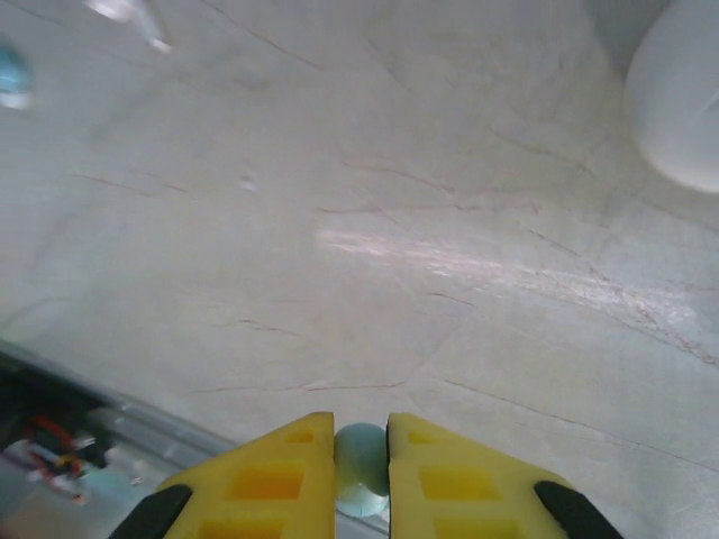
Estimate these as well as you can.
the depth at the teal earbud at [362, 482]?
Approx. 8.5 cm.
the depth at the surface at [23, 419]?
Approx. 34.3 cm.
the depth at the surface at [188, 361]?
Approx. 24.7 cm.
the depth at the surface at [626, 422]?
Approx. 15.2 cm.
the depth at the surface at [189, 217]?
Approx. 20.0 cm.
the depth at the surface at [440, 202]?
Approx. 14.8 cm.
